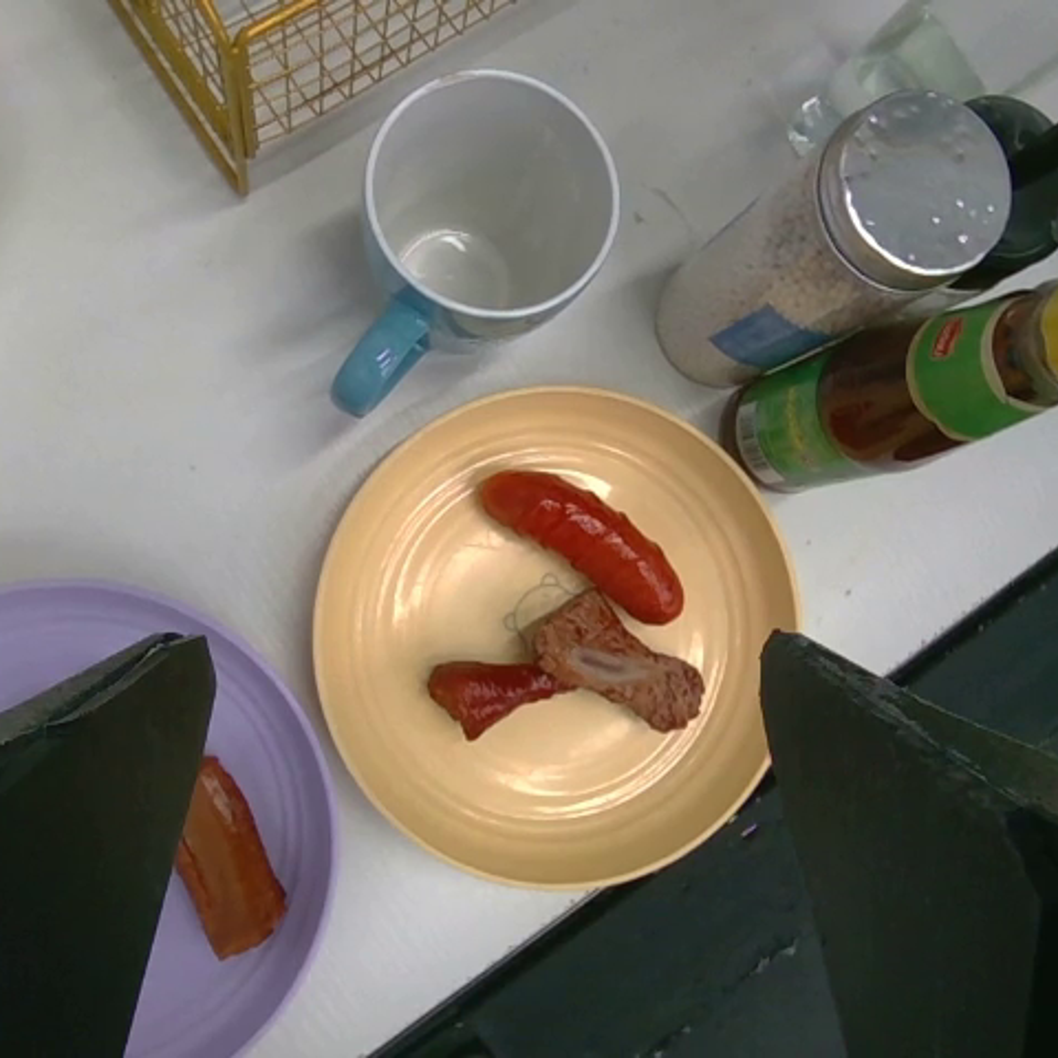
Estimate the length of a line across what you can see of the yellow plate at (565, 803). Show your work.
Real size: about 19.8 cm
Opposite edges: (501, 881), (601, 390)
Apparent size = sqrt((601 - 501)^2 + (881 - 390)^2) = 501 px
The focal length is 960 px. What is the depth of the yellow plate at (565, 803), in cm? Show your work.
Depth = focal length * real size / apparent size = 960 * 19.8 / 501 = 37.9 cm
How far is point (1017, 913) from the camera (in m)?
0.076
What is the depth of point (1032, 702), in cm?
44.8
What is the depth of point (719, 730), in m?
0.403
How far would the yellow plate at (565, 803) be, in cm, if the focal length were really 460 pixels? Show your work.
Depth = focal length * real size / apparent size = 460 * 19.8 / 501 = 18.2 cm
